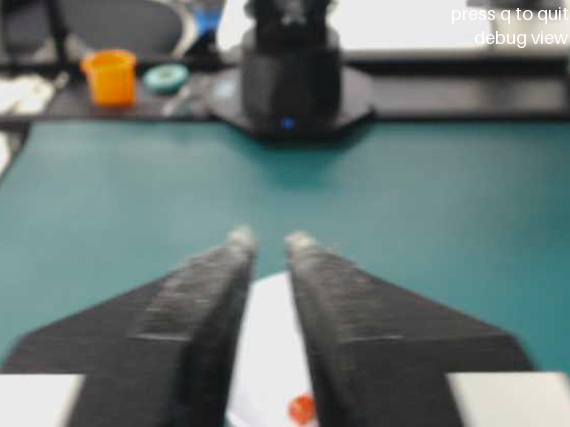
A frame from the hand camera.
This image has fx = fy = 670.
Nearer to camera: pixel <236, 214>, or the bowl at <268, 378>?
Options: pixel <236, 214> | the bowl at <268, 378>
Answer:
the bowl at <268, 378>
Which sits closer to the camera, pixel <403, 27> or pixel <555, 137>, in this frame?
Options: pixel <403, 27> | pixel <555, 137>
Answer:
pixel <555, 137>
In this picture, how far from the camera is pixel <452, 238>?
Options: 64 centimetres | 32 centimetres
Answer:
64 centimetres
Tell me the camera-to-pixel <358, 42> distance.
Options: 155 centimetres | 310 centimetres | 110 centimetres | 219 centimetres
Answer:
110 centimetres
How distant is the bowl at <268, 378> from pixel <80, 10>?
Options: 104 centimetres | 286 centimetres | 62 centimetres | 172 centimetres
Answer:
172 centimetres
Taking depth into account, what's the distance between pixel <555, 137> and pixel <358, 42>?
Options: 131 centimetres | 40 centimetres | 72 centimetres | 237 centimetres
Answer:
40 centimetres
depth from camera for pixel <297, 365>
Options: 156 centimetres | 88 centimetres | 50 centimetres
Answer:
50 centimetres
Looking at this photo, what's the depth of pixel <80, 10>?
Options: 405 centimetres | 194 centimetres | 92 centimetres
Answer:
194 centimetres
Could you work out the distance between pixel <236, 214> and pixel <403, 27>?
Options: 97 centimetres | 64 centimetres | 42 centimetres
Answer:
64 centimetres
